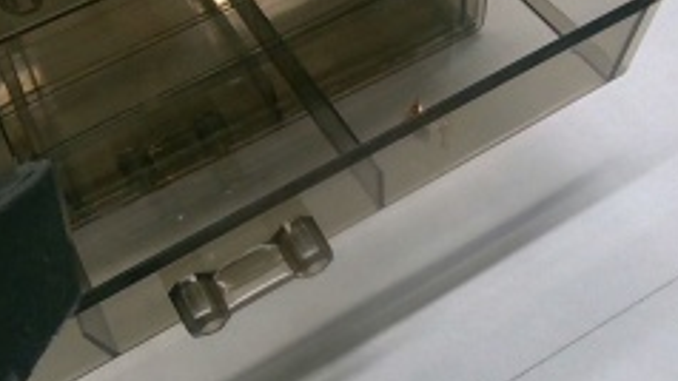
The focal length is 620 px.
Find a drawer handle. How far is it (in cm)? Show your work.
Position in the image: (209, 294)
Edges: (179, 315), (322, 238)
Apparent size = √((322 - 179)² + (315 - 238)²) = 162 px
Real size ≈ 3.3 cm
Distance from the camera = focal length · real size / apparent size = 620 · 3.3 / 162 = 12.6 cm
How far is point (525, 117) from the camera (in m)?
0.155
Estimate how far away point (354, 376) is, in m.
0.167
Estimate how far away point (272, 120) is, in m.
0.204
